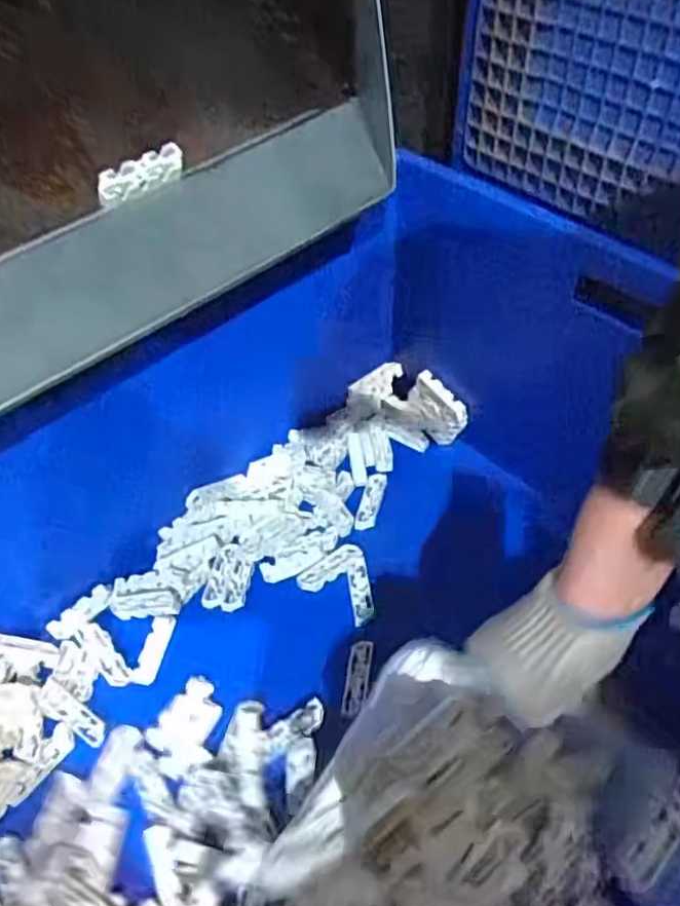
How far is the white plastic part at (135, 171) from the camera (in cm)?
53.8
